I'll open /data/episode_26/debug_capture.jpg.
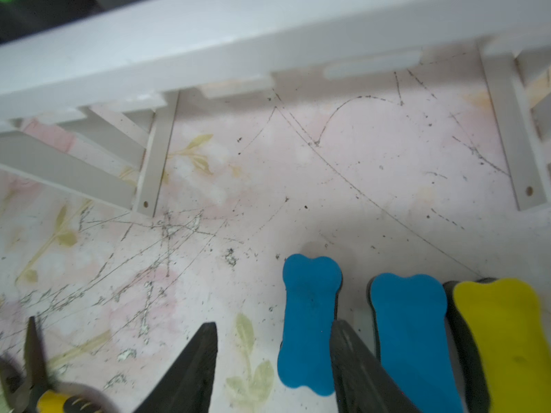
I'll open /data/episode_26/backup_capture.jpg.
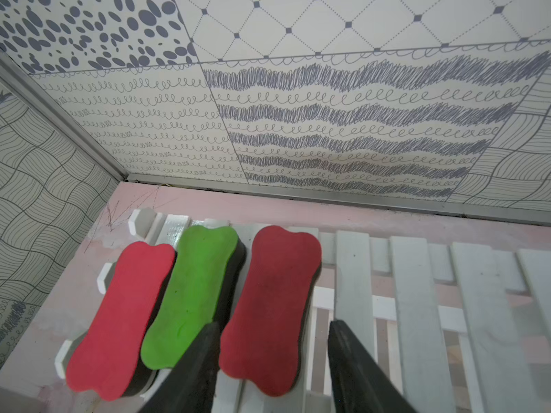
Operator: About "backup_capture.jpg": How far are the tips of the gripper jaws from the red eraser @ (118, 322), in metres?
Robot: roughly 0.084 m
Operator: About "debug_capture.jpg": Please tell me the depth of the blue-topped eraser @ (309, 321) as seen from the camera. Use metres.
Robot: Estimated at 0.141 m.
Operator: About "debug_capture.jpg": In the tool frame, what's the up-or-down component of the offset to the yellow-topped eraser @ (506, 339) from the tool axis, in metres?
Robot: You need 0.020 m down.
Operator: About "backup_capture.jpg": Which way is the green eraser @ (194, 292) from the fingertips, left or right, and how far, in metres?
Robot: About 0.041 m left, I think.
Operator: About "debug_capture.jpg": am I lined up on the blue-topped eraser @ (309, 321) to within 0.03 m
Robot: No.
